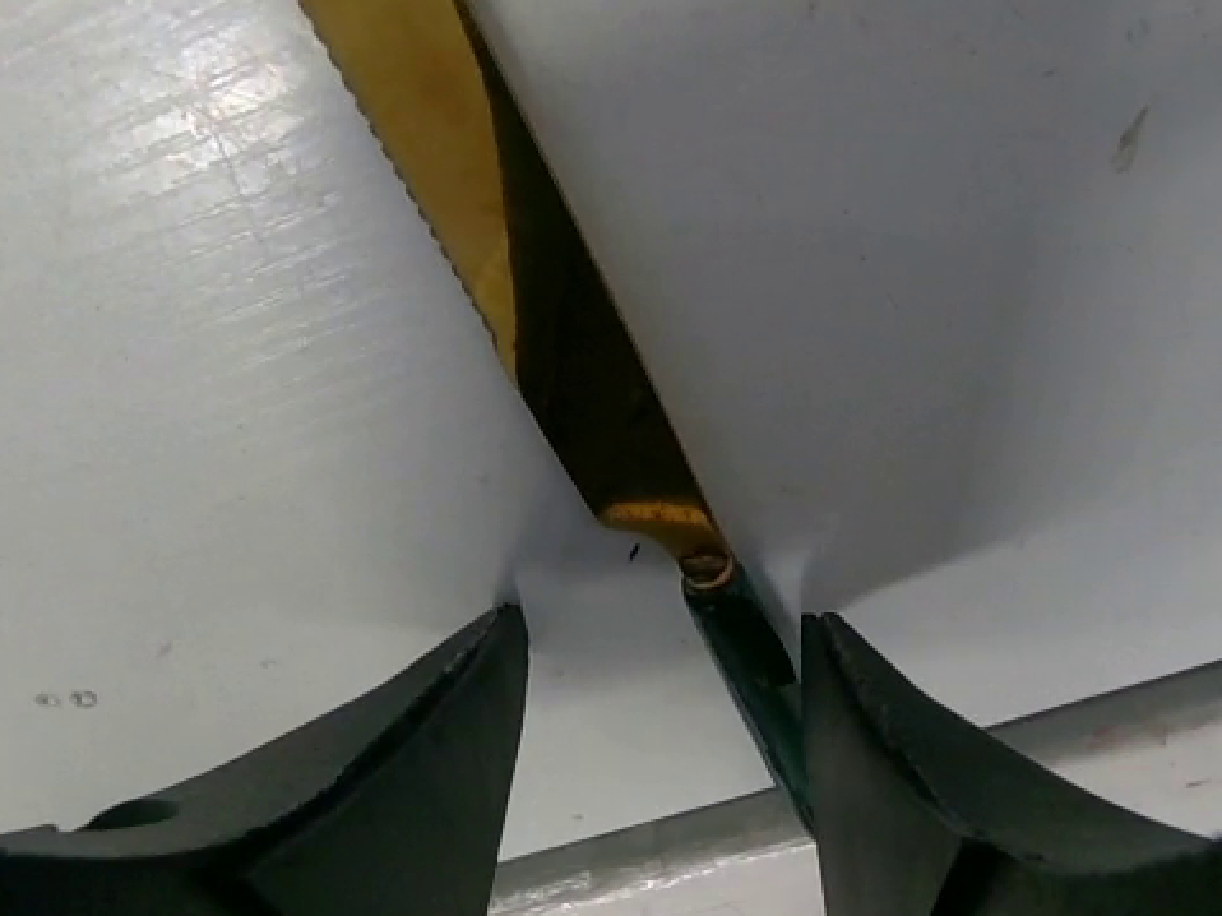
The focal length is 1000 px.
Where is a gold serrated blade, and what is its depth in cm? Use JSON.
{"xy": [434, 144], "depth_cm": 9.4}
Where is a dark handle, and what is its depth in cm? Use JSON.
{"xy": [753, 682], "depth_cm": 15.6}
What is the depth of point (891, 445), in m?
0.129
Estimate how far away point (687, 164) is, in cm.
9.9
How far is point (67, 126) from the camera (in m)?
0.091
